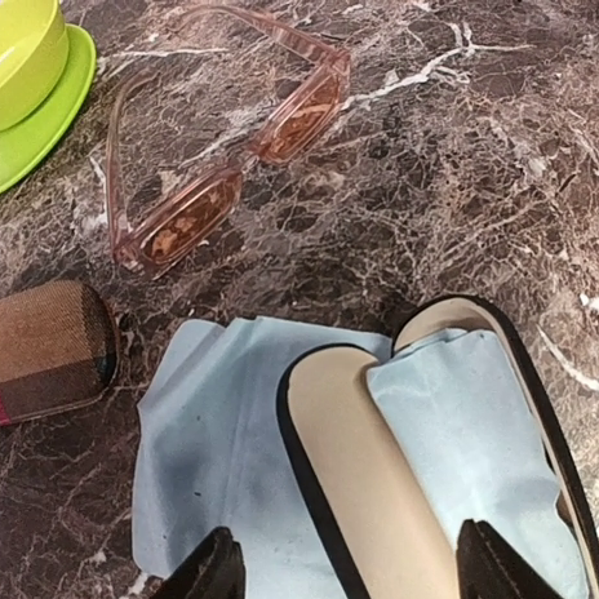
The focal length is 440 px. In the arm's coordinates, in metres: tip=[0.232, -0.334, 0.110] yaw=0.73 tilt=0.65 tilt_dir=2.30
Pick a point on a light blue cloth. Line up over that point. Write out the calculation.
Light blue cloth: at (448, 396)
Where the gripper would land: (351, 502)
Offset right in the image ~ 0.041 m
Offset up in the image ~ 0.037 m
Image right, in the arm's axes = (cos(yaw), sin(yaw)) = (cos(0.73), sin(0.73)) = (0.745, 0.667)
Image up, in the arm's axes = (-sin(yaw), cos(yaw)) = (-0.667, 0.745)
Move = offset right * image right + offset up * image up = 0.041 * (0.745, 0.667) + 0.037 * (-0.667, 0.745) = (0.006, 0.055) m
Goal = tip + move = (0.232, -0.334) + (0.006, 0.055) = (0.238, -0.279) m
Distance to move = sqrt(0.006**2 + 0.055**2) = 0.055 m
Already lined up (within 0.02 m)? 0.055 >= 0.02, so no
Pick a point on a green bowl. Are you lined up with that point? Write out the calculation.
Green bowl: at (0, 70)
Where the gripper would land: (351, 502)
Offset right in the image ~ -0.252 m
Offset up in the image ~ 0.262 m
Image right, in the arm's axes = (cos(yaw), sin(yaw)) = (cos(0.73), sin(0.73)) = (0.745, 0.667)
Image up, in the arm's axes = (-sin(yaw), cos(yaw)) = (-0.667, 0.745)
Move = offset right * image right + offset up * image up = -0.252 * (0.745, 0.667) + 0.262 * (-0.667, 0.745) = (-0.362, 0.027) m
Goal = tip + move = (0.232, -0.334) + (-0.362, 0.027) = (-0.130, -0.307) m
Distance to move = sqrt((-0.362)**2 + 0.027**2) = 0.363 m
Lined up (within 0.02 m)? 0.363 >= 0.02, so no
